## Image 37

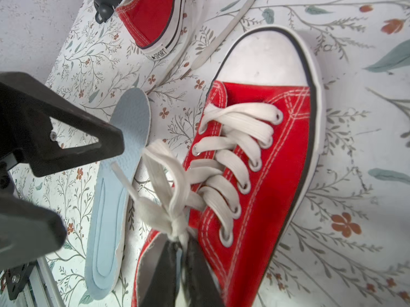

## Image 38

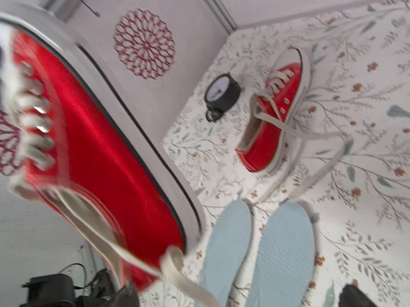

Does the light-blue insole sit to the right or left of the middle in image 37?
left
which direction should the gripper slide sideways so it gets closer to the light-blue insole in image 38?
right
